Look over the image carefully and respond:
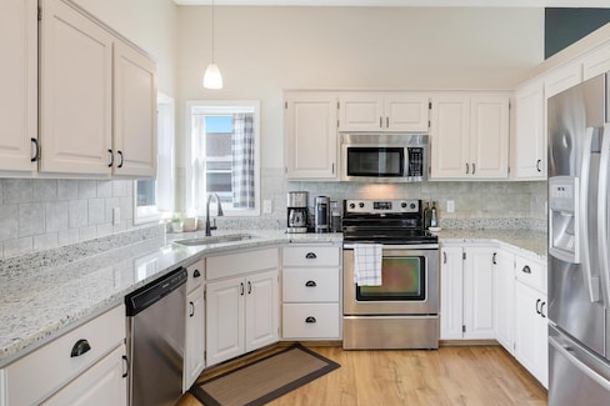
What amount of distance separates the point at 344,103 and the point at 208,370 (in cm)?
237

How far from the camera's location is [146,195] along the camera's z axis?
127 inches

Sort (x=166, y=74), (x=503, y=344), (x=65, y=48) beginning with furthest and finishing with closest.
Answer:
(x=166, y=74)
(x=503, y=344)
(x=65, y=48)

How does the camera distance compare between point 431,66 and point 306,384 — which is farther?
point 431,66

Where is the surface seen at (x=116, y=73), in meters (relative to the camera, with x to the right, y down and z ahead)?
(-1.02, -0.72, 2.03)

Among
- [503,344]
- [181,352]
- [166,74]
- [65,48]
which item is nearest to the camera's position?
[65,48]

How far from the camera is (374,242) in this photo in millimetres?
2872

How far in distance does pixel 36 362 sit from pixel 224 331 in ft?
5.16

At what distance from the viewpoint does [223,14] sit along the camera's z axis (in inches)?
135

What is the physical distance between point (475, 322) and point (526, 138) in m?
1.61

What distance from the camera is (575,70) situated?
2.24 metres

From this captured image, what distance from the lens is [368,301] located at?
292 centimetres

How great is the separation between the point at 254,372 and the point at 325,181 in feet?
5.58

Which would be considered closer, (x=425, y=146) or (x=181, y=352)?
(x=181, y=352)

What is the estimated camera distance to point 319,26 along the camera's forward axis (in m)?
3.38

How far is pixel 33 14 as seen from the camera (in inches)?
57.5

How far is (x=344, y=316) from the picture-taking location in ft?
9.70

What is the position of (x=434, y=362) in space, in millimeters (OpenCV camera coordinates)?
(1007, 1229, 2733)

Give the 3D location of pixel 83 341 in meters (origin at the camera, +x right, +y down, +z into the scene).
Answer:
(-0.79, 0.49, 1.40)

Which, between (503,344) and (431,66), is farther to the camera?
(431,66)

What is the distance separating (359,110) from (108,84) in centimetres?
191

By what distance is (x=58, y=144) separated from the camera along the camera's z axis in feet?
5.34

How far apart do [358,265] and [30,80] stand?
2.26 metres
